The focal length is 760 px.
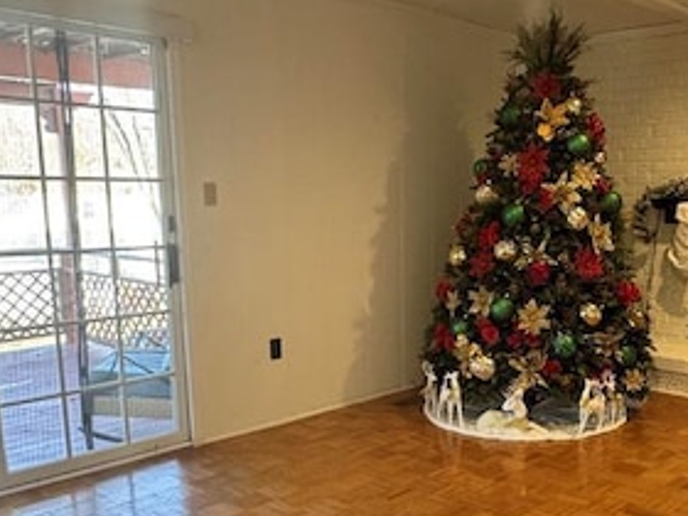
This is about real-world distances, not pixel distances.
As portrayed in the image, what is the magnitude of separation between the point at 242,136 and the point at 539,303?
5.71 ft

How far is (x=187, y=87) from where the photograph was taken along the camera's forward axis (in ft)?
12.5

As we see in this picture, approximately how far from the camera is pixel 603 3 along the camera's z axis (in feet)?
14.5

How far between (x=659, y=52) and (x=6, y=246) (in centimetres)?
405

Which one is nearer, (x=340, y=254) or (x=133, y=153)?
(x=133, y=153)

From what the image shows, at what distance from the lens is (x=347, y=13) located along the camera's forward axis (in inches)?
174

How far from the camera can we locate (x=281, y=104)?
13.7ft

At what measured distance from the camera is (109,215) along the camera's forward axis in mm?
3641

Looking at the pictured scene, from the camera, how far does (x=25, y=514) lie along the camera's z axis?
3.14 m

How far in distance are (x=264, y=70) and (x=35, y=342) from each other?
1716mm

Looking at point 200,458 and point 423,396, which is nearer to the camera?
point 200,458

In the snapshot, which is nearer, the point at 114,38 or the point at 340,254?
the point at 114,38

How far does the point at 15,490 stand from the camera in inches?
134

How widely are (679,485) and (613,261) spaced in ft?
4.71

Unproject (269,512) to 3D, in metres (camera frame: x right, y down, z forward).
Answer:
(-0.29, 1.02, 3.02)

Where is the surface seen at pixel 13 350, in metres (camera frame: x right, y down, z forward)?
(-1.34, 0.40, 3.39)

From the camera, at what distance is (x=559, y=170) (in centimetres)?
393

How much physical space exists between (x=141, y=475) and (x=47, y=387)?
55 cm

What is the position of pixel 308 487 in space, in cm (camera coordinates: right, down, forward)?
(-14, 100, 327)

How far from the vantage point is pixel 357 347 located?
4.63m

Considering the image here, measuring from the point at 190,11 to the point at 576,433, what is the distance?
9.13 feet
